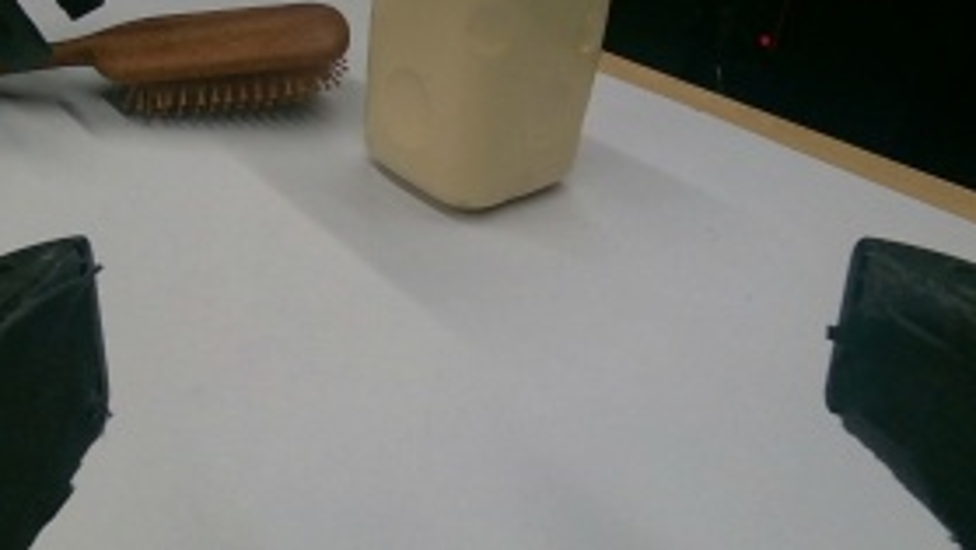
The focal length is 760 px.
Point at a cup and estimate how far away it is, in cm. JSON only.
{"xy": [484, 57], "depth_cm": 29.2}
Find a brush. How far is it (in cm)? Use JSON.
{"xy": [204, 43], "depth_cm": 38.4}
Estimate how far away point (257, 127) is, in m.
0.395
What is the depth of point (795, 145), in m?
0.480
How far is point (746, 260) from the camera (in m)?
0.320
